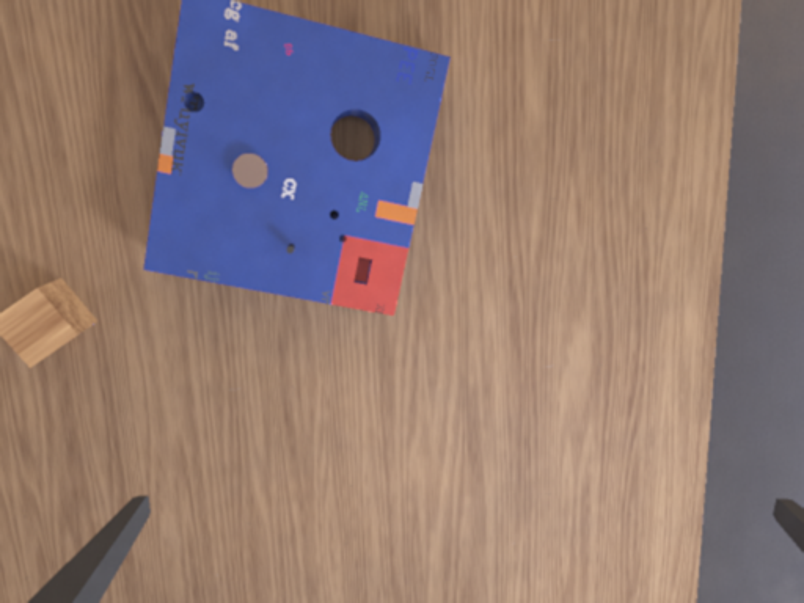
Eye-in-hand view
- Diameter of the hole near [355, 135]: 0.030 m
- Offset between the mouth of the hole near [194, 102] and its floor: 0.017 m
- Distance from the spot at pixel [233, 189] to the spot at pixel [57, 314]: 0.132 m
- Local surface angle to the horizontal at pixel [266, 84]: 0°
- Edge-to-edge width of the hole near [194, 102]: 0.011 m
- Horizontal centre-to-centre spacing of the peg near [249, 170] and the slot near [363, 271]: 0.088 m
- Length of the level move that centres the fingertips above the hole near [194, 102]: 0.132 m
